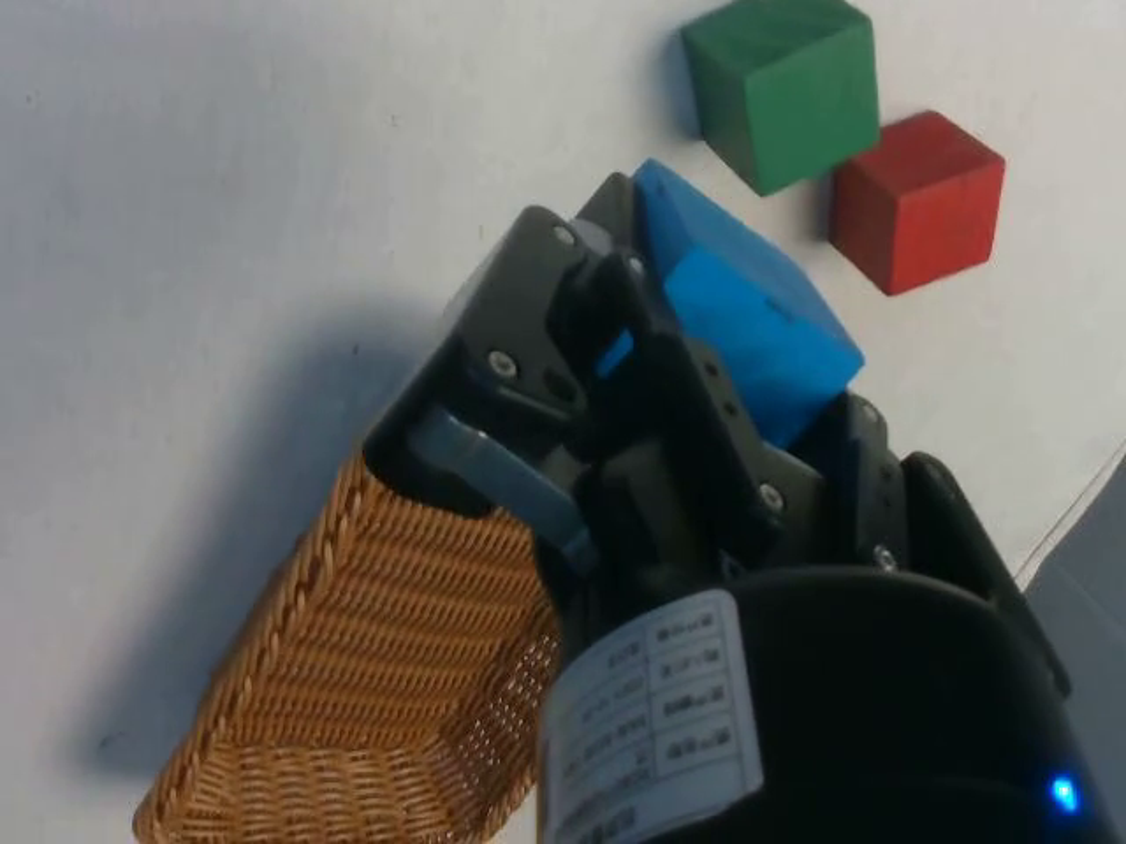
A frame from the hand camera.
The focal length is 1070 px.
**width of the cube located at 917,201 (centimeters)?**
About 7.5 cm, judging by the image.

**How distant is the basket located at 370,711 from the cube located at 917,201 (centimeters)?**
Straight line: 36.2 cm.

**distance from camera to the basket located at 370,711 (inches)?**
It's about 22.0 in away.

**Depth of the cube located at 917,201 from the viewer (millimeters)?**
Around 419 mm.

